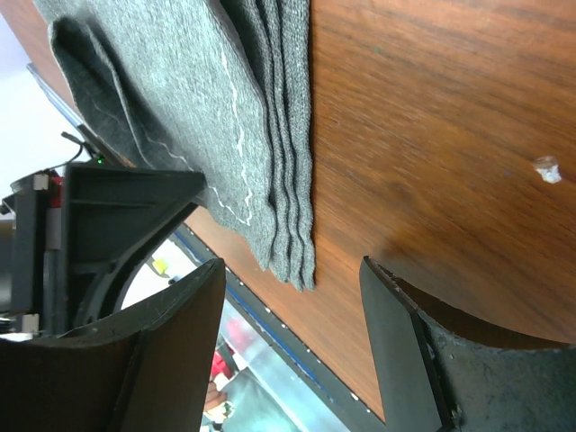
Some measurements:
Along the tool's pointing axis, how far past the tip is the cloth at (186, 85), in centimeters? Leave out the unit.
7.8
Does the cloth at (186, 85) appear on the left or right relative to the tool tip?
left
